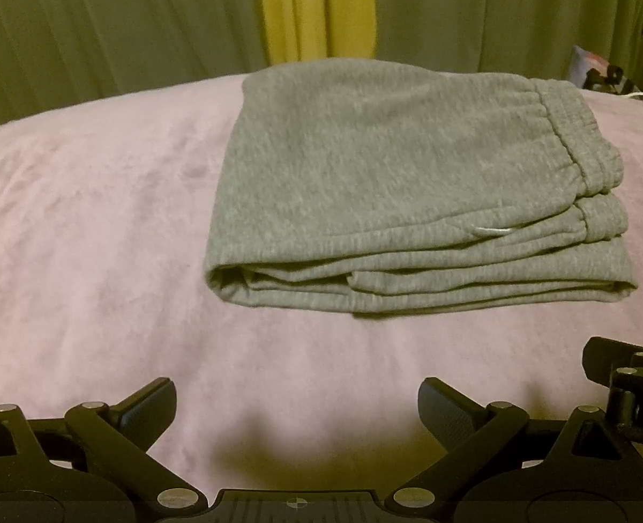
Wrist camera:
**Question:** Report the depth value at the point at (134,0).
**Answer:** 100.5 centimetres

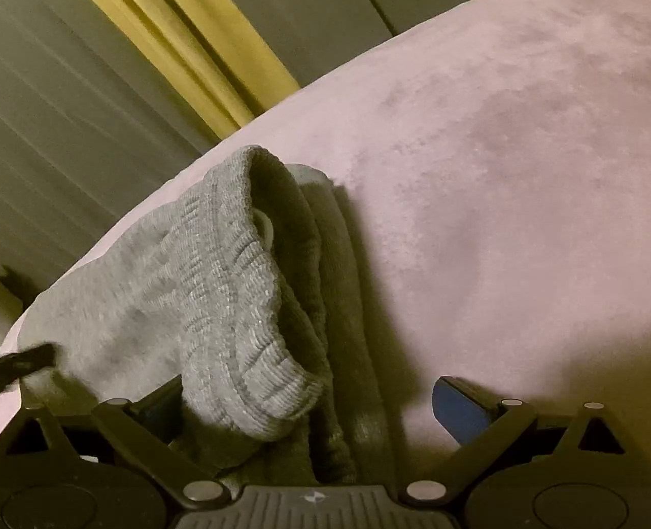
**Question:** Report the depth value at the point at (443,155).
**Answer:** 21.3 centimetres

